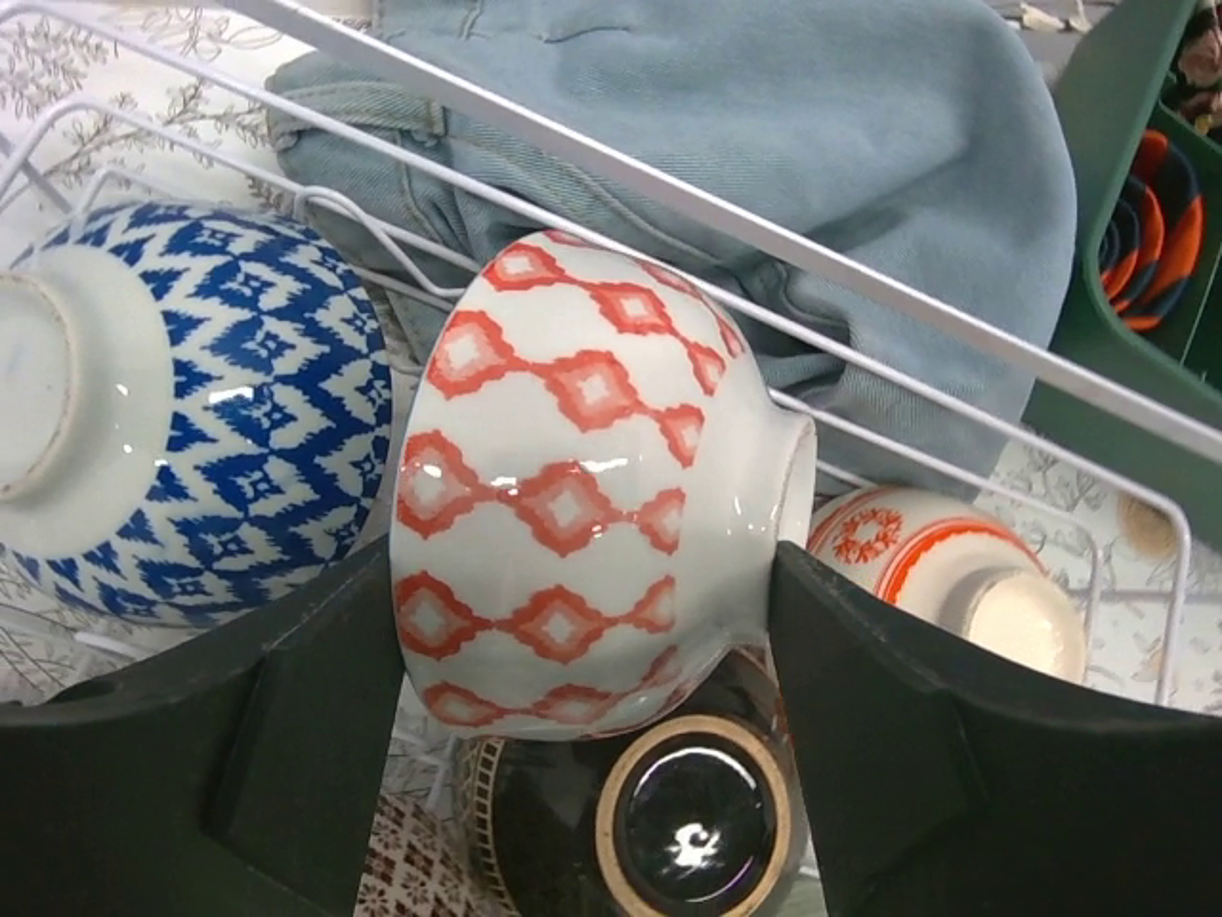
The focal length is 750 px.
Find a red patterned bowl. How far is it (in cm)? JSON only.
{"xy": [604, 472], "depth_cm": 12.2}
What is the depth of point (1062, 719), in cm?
6.2
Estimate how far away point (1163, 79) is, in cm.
26.9
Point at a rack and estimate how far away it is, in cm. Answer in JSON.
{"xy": [1033, 358], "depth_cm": 19.8}
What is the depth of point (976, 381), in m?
0.238
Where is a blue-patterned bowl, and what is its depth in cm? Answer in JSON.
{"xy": [197, 373], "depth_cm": 15.4}
